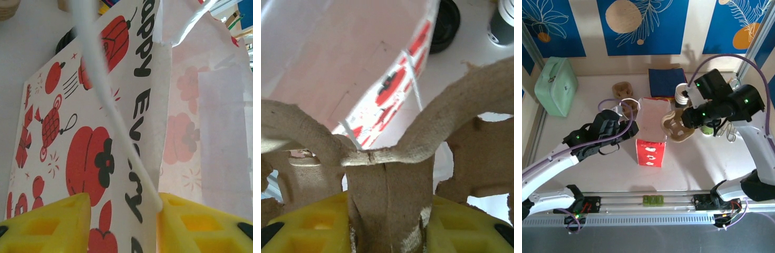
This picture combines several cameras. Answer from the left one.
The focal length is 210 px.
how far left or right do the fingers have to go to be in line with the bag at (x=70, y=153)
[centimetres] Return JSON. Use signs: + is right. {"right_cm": -3.9}
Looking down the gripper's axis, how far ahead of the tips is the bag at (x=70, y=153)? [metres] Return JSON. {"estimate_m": 0.067}
